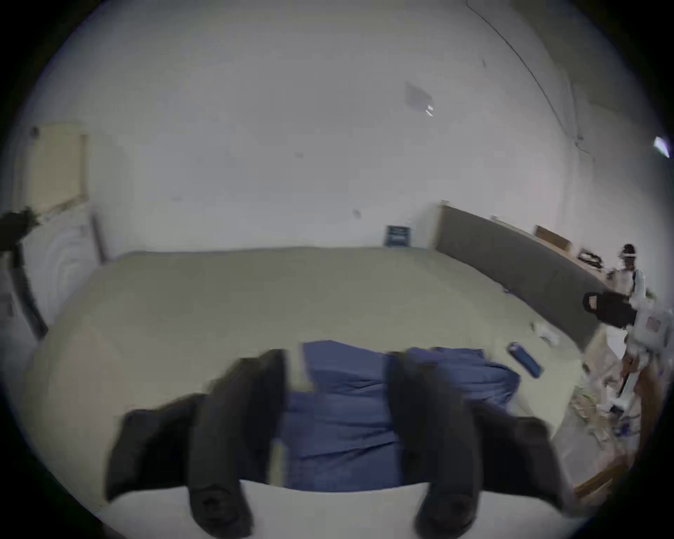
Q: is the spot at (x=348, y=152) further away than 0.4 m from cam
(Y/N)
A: Y.
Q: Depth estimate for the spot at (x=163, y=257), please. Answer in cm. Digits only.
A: 72.3
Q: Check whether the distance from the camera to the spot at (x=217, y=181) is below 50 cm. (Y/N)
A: N.
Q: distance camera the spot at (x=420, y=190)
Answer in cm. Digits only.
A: 113.4
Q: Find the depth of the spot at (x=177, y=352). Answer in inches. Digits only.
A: 12.8
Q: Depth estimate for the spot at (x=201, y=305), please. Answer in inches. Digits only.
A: 19.3
